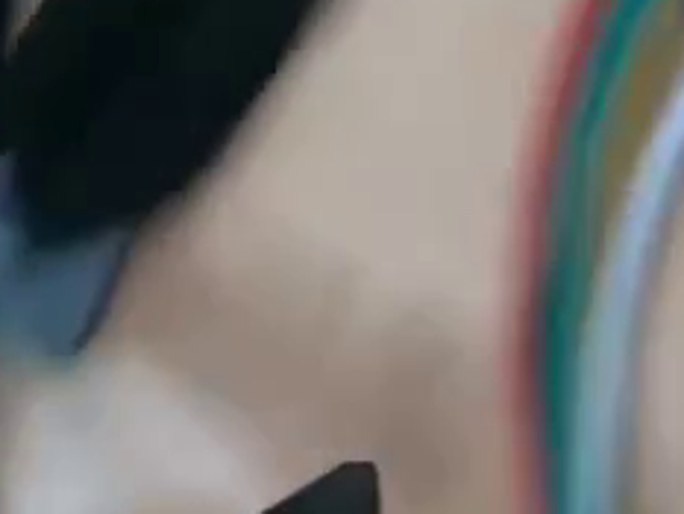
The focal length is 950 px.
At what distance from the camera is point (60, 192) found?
0.32 meters

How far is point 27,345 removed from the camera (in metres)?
0.35

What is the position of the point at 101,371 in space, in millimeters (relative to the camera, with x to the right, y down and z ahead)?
(-83, 41, 353)

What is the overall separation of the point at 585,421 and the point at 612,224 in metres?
0.04

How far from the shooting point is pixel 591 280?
0.583 ft

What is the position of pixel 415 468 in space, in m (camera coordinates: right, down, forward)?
(0.017, 0.049, 0.218)

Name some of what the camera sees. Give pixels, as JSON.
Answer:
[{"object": "cables", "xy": [653, 177]}]

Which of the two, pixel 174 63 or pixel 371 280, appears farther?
pixel 174 63

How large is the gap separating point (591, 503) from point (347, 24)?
0.429ft

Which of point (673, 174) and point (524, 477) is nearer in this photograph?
point (673, 174)

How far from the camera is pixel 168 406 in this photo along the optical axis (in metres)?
0.31

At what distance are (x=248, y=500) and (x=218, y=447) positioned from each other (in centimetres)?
2.1

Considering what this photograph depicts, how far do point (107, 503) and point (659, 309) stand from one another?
244 mm

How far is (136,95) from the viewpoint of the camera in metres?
0.29

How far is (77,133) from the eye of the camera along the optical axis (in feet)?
1.02

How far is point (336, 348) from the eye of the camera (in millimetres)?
243

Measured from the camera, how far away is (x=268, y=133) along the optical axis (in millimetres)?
268

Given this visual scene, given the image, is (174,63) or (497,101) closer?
(497,101)
